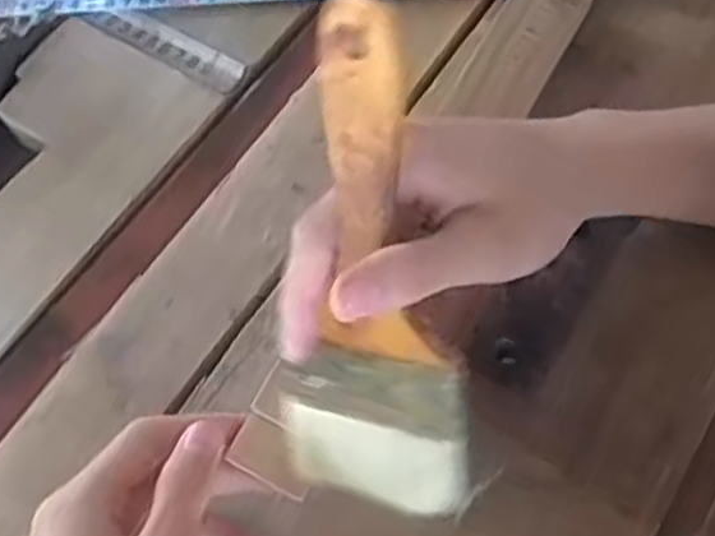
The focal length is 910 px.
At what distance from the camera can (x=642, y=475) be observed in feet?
1.259

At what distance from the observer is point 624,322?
0.405m

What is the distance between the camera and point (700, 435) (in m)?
0.392

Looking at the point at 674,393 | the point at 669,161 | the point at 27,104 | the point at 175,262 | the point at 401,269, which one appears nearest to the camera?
the point at 401,269

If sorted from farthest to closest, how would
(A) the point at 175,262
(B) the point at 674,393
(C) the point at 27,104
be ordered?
(C) the point at 27,104
(A) the point at 175,262
(B) the point at 674,393

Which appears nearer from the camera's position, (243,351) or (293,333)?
(293,333)

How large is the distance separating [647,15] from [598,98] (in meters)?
0.070

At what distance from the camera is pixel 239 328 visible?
43.7 cm

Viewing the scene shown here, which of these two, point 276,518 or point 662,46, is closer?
point 276,518

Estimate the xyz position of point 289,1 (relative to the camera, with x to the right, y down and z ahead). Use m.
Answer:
(-0.038, -0.151, 0.516)

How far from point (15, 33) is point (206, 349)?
218mm

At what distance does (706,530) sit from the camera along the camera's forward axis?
1.260ft

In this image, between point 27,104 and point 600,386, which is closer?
point 600,386

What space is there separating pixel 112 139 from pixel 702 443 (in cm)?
33.3

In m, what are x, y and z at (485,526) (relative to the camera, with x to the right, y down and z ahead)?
(0.054, 0.108, 0.380)

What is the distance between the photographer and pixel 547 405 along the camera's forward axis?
396 millimetres

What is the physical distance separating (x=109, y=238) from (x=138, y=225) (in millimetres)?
16

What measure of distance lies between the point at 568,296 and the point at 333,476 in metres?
0.143

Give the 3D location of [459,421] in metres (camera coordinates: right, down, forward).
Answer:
(0.036, 0.055, 0.325)

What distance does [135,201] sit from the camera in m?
0.476

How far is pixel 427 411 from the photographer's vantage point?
326 mm

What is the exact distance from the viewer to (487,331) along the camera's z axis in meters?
0.416

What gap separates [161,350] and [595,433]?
0.201 m
